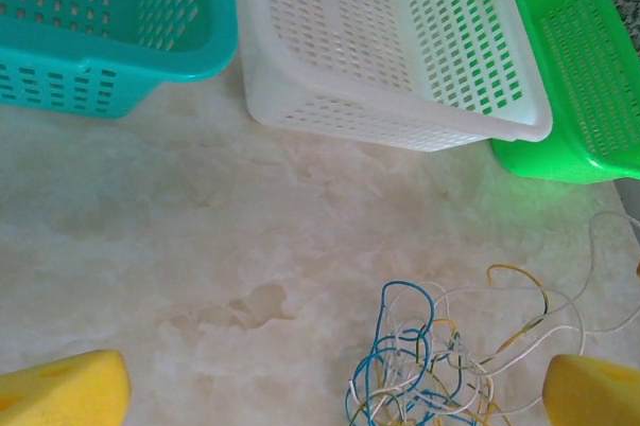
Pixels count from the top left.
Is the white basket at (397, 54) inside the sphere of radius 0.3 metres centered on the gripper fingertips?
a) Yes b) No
b) No

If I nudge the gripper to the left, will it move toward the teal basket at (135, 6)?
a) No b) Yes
b) Yes

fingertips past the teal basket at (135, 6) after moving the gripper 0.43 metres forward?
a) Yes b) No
a) Yes

